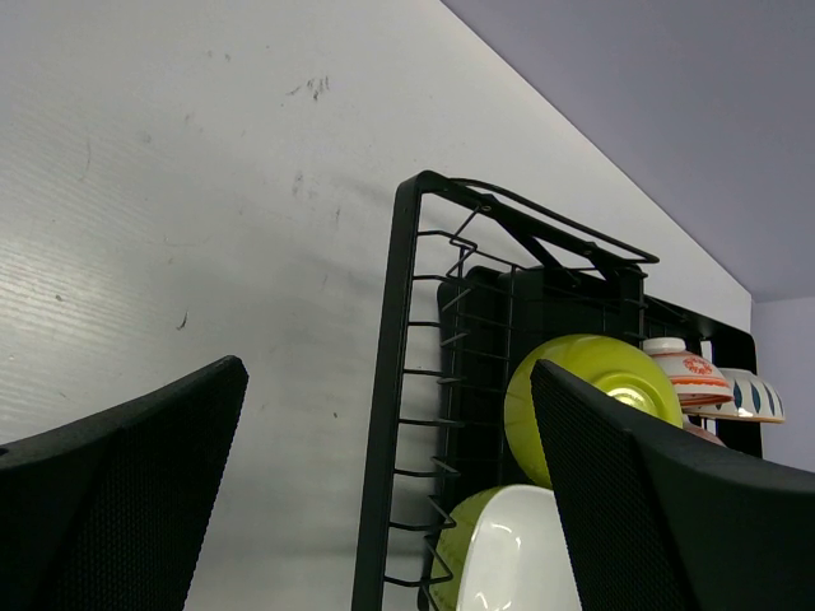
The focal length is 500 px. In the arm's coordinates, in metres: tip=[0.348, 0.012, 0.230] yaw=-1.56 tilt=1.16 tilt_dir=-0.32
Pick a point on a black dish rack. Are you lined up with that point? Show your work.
Black dish rack: at (532, 287)
Where the gripper would land if lowered vertically: (196, 379)
Gap right in the image ≈ 0.211 m
Gap up in the image ≈ 0.073 m
Image right, in the arm's axes = (cos(yaw), sin(yaw)) = (cos(-1.56), sin(-1.56)) = (0.011, -1.000)
Image up, in the arm's axes = (-sin(yaw), cos(yaw)) = (1.000, 0.011)
Move = gap right × image right + gap up × image up = 0.211 × (0.011, -1.000) + 0.073 × (1.000, 0.011) = (0.075, -0.210) m
Target = tip + move = (0.348, 0.012) + (0.075, -0.210) = (0.423, -0.198) m
Length of the move = √(0.075² + (-0.210)²) = 0.223 m
Lined up (within 0.02 m)? 0.223 ≥ 0.02, so no
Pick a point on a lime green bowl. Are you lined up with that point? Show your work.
Lime green bowl: at (609, 363)
Where the gripper would land if lowered vertically: (196, 379)
Gap right in the image ≈ 0.185 m
Gap up in the image ≈ 0.011 m
Image right, in the arm's axes = (cos(yaw), sin(yaw)) = (cos(-1.56), sin(-1.56)) = (0.011, -1.000)
Image up, in the arm's axes = (-sin(yaw), cos(yaw)) = (1.000, 0.011)
Move = gap right × image right + gap up × image up = 0.185 × (0.011, -1.000) + 0.011 × (1.000, 0.011) = (0.013, -0.185) m
Target = tip + move = (0.348, 0.012) + (0.013, -0.185) = (0.361, -0.173) m
Length of the move = √(0.013² + (-0.185)²) = 0.185 m
Lined up (within 0.02 m)? 0.185 ≥ 0.02, so no
